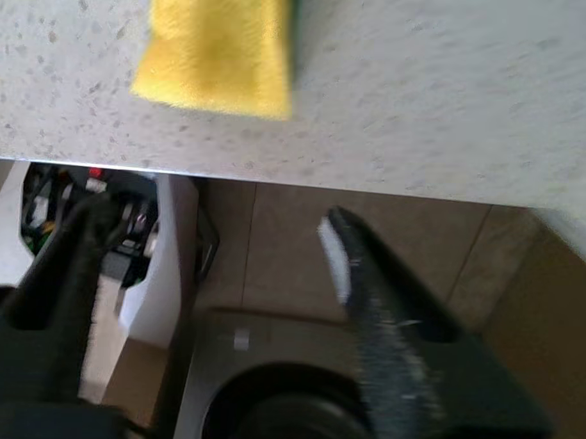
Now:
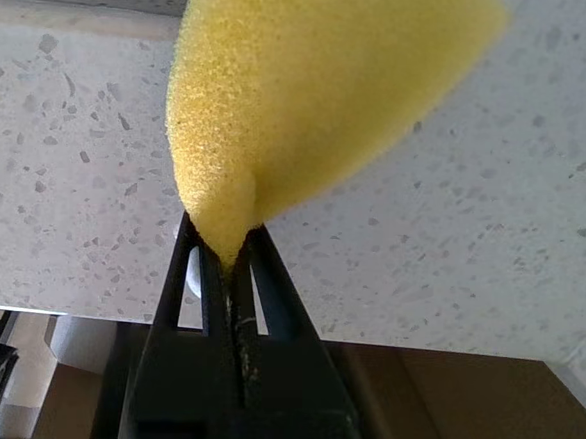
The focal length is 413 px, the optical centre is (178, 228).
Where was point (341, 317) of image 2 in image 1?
[318, 158]
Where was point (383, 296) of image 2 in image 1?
[353, 132]
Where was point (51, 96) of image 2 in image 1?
out of view
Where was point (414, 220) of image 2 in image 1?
[370, 45]
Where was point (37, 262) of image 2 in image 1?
[56, 111]
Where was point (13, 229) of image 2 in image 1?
[36, 79]
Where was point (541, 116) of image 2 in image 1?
out of view
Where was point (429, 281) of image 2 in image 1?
[397, 113]
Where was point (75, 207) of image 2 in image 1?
[80, 54]
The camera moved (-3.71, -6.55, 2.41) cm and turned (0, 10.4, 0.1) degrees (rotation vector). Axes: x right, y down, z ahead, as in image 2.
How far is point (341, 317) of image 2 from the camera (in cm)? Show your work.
Match in image 1: (318, 158)
Lens distortion: small
Corrected for the turn = (318, 158) rotated by (0, -10.4, -0.1) degrees = (238, 161)
Shift in y = 161 - 317 = -156 px
Pixels from centre = 161 - 228 = -67 px
Depth = (focal length × move down - pixels from centre × move ahead) / shift = (413 × (-6.55) - (-67) × 2.41) / (-156) = (-2705.15 - (-161.47)) / (-156) = -2543.68 / (-156) = 16.3 cm
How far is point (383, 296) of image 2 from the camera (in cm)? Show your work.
Match in image 1: (353, 132)
Lens distortion: small
Corrected for the turn = (353, 132) rotated by (0, -10.4, -0.1) degrees = (270, 137)
Shift in y = 137 - 296 = -159 px
Pixels from centre = 137 - 228 = -91 px
Depth = (focal length × move down - pixels from centre × move ahead) / shift = (413 × (-6.55) - (-91) × 2.41) / (-159) = (-2705.15 - (-219.31)) / (-159) = -2485.84 / (-159) = 15.6 cm
